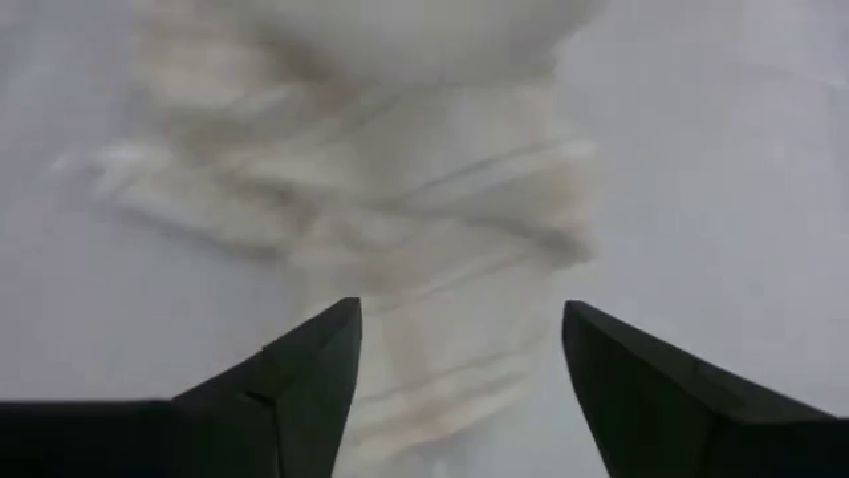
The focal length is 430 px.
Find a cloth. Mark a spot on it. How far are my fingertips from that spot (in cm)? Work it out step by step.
Where the fingertips would meet: at (470, 314), depth ≈ 10.9 cm
Cloth: at (395, 185), depth ≈ 24.0 cm
Ahead = object depth - fingertip depth = 24.0 - 10.9 = 13.1 cm
Right of the fingertips ≈ -2.9 cm
Down from the fingertips ≈ -5.0 cm
Straight-line distance = √(ahead² + right² + down²) = √(13.1² + (-2.9)² + (-5.0)²) = 14.3 cm
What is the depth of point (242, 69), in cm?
24.7
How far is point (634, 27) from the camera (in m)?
0.312
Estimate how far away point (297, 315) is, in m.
0.210
